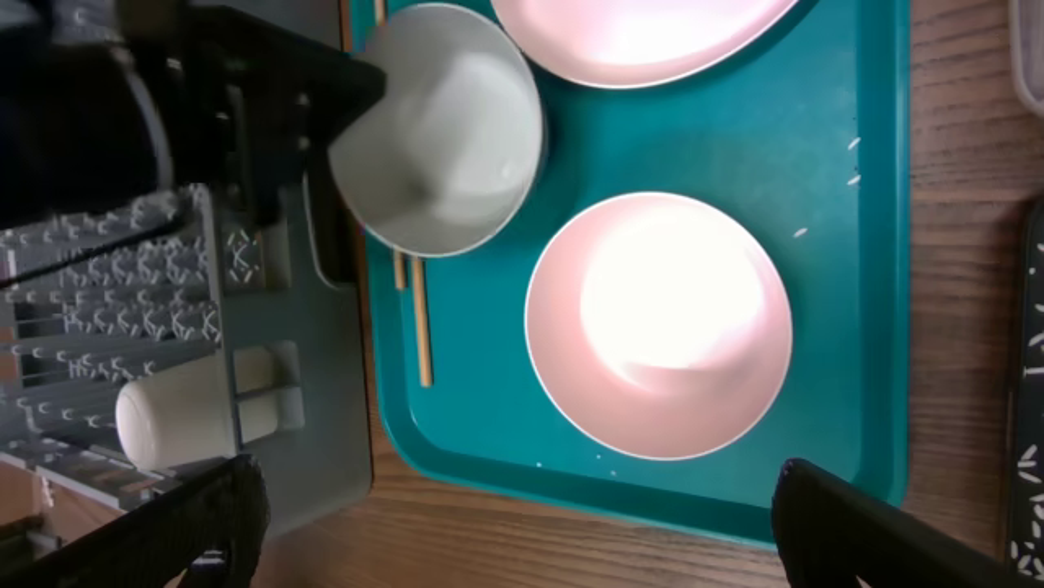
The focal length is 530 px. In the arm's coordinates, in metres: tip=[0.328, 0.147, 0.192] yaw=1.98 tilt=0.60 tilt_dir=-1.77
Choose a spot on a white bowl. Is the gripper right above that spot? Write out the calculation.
White bowl: pixel (436, 155)
Where the gripper would land: (709, 330)
Error right in the picture ≈ -0.164 m
Error up in the picture ≈ 0.094 m
Picture right, in the arm's axes = (cos(yaw), sin(yaw)) = (cos(1.98), sin(1.98)) = (-0.398, 0.917)
Picture up, in the arm's axes = (-sin(yaw), cos(yaw)) = (-0.917, -0.398)
Move = error right × picture right + error up × picture up = -0.164 × (-0.398, 0.917) + 0.094 × (-0.917, -0.398) = (-0.021, -0.188) m
Goal = tip + move = (0.328, 0.147) + (-0.021, -0.188) = (0.307, -0.041) m
Distance to move = √((-0.021)² + (-0.188)²) = 0.189 m
Lined up (within 0.02 m)? 0.189 ≥ 0.02, so no
